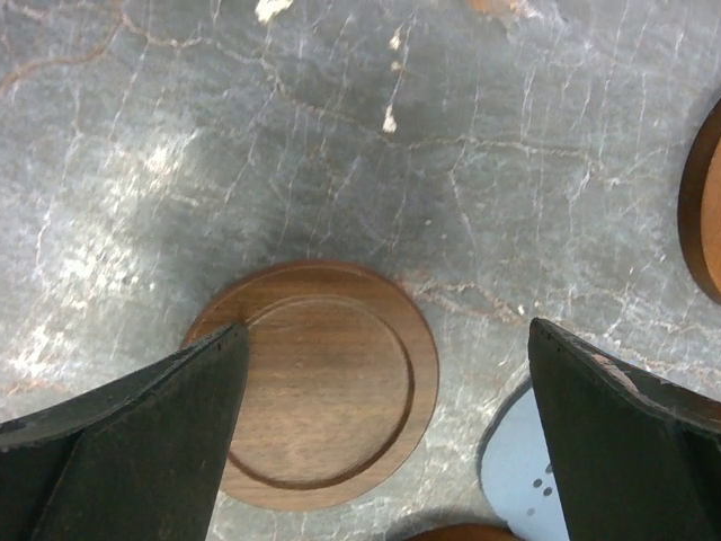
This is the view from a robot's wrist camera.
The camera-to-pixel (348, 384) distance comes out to 6.6 inches.
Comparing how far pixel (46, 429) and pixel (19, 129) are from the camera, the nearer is pixel (46, 429).
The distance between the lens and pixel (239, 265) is 6.2 inches.
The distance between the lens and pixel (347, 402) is 6.6 inches.
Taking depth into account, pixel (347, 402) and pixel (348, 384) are 0.3 inches apart.
